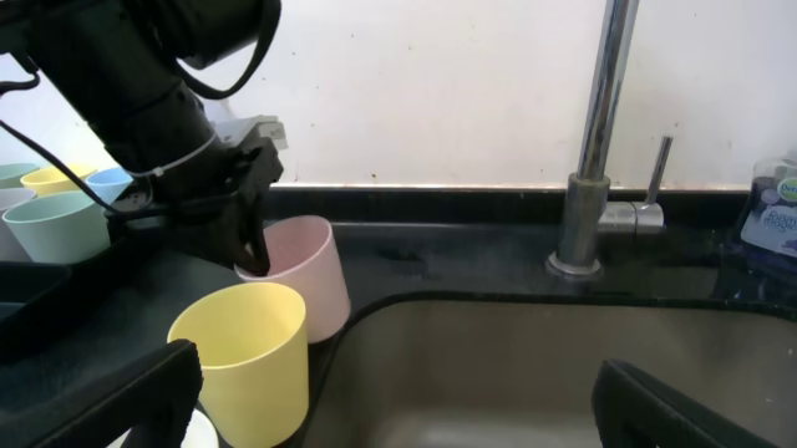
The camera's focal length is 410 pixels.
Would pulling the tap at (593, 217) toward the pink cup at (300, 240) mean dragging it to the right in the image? no
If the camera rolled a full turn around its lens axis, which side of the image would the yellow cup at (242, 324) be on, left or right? left
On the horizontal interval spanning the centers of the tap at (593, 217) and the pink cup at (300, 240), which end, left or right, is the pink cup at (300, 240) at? left
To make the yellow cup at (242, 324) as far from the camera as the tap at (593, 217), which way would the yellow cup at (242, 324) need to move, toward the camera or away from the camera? away from the camera
